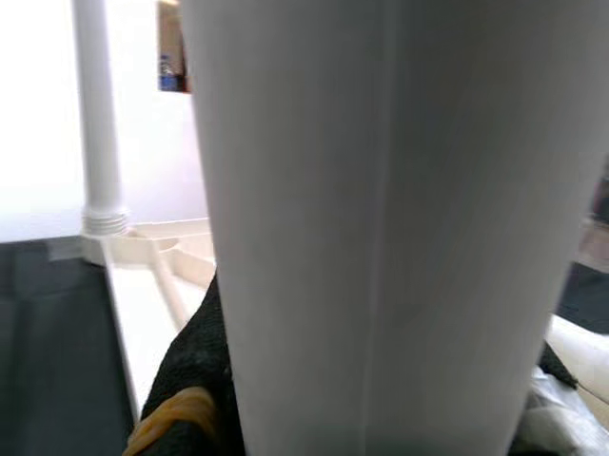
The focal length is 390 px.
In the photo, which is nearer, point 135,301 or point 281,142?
point 281,142

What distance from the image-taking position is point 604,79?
0.136 feet

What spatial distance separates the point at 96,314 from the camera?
29.3 cm

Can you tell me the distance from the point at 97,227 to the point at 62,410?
19.8 cm

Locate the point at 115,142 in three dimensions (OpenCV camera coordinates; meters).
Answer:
(-0.198, -0.086, 0.398)

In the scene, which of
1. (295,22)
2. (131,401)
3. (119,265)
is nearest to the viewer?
(295,22)

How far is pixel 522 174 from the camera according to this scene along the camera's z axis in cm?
4.3

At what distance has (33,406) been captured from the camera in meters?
0.216

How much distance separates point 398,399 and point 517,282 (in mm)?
23

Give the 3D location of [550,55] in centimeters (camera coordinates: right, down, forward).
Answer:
(2.5, -1.7, 3.9)

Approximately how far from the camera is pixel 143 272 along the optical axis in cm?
32.5

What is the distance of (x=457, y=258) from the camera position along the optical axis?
0.046m

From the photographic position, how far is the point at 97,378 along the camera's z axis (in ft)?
0.790

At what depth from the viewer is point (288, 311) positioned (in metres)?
0.053

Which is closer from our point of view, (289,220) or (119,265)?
(289,220)

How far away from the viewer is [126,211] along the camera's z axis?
1.288 ft

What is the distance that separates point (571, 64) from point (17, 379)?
0.295 metres

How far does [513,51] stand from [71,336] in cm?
31.0

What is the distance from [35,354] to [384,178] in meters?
0.289

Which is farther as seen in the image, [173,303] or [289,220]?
[173,303]

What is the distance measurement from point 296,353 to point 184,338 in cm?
2.5

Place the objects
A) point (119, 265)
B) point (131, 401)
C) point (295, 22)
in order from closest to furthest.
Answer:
1. point (295, 22)
2. point (131, 401)
3. point (119, 265)

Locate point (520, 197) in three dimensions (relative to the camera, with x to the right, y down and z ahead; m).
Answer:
(0.025, -0.003, 0.044)
